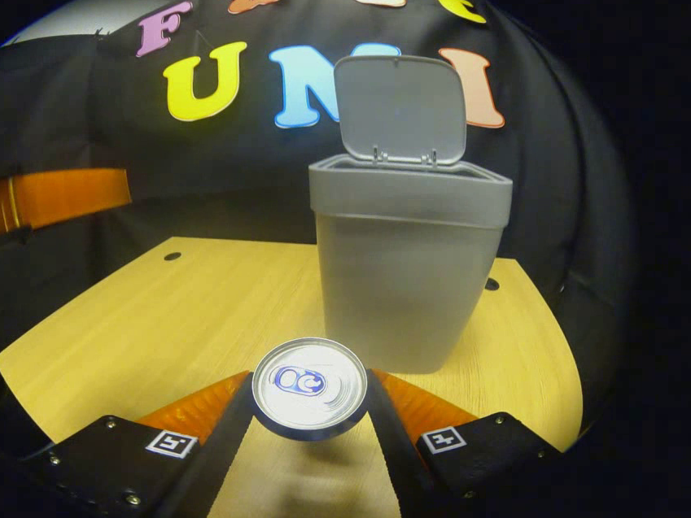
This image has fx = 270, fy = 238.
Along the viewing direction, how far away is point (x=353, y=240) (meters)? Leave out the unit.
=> 0.232
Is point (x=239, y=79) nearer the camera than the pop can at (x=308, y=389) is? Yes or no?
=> no
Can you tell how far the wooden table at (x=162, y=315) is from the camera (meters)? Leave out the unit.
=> 0.373
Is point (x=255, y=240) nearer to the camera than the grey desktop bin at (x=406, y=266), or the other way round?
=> grey desktop bin at (x=406, y=266)
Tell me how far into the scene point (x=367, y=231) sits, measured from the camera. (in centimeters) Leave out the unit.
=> 22.4
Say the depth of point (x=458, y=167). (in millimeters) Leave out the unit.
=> 342
